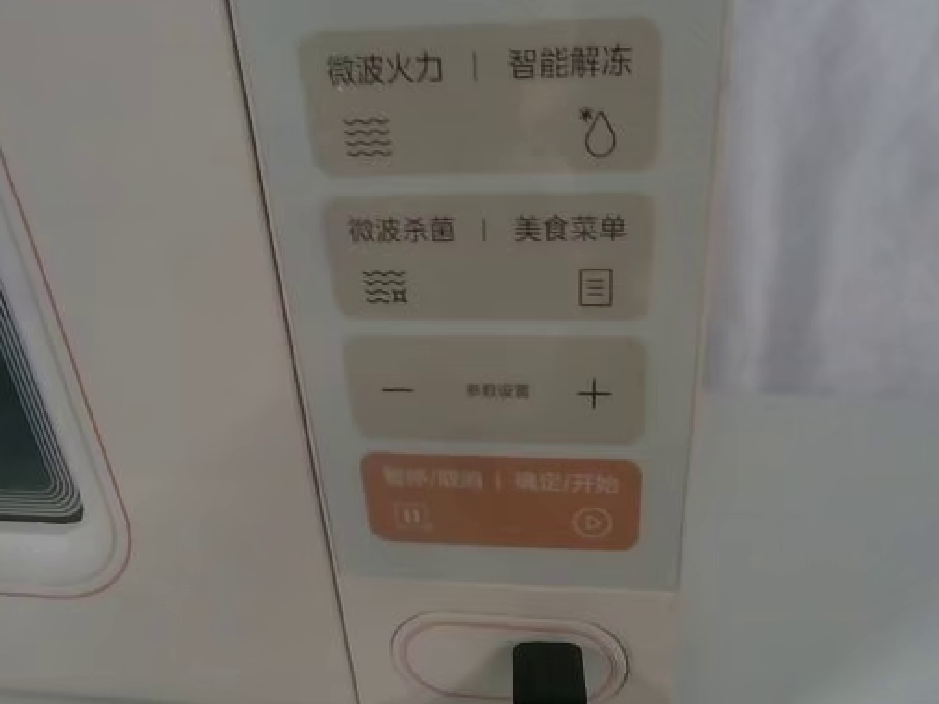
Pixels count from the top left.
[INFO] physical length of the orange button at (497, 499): 5.8 cm.
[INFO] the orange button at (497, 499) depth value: 15.4 cm.
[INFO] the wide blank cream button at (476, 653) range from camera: 17.6 cm.
